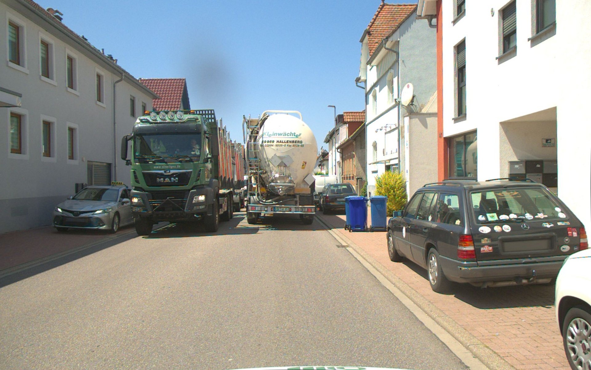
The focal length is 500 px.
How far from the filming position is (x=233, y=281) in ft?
25.4

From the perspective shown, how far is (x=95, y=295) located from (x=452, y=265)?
4835mm

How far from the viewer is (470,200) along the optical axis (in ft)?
20.4

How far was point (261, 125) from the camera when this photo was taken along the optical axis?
1641 cm

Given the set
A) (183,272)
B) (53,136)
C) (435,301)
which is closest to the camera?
(435,301)

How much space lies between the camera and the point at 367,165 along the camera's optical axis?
31.3m

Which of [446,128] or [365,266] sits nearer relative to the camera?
[365,266]

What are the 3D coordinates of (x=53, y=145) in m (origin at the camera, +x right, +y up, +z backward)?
(-9.02, 1.28, -18.12)

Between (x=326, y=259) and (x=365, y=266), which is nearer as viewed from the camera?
(x=365, y=266)

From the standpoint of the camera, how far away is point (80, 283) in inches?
312

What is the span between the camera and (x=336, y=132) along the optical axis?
163 ft

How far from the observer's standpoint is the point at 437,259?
6.83 meters

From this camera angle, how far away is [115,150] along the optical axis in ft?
81.6

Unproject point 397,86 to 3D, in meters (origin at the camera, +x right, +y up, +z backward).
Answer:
(4.38, 4.11, -22.39)

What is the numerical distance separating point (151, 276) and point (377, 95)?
21.2m

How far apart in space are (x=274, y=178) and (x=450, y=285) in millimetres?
10105

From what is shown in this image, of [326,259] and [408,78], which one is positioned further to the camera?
[408,78]

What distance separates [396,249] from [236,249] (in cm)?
381

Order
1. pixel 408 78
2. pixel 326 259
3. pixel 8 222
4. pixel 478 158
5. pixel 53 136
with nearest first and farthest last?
pixel 326 259, pixel 478 158, pixel 8 222, pixel 53 136, pixel 408 78

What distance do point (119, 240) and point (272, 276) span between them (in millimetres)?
7773

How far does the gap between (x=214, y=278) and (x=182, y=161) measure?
25.5ft

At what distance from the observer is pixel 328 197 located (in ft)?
78.6

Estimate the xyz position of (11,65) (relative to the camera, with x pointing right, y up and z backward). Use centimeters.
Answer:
(-881, 339, -1516)
